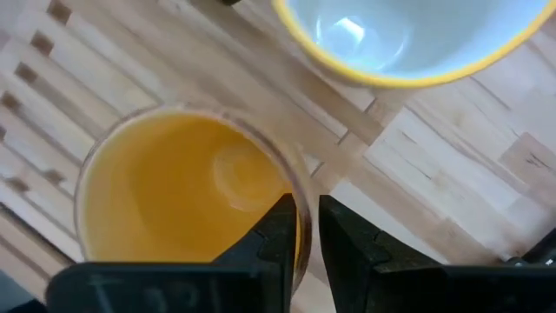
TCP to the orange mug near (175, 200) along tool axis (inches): 1.4
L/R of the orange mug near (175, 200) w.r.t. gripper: left
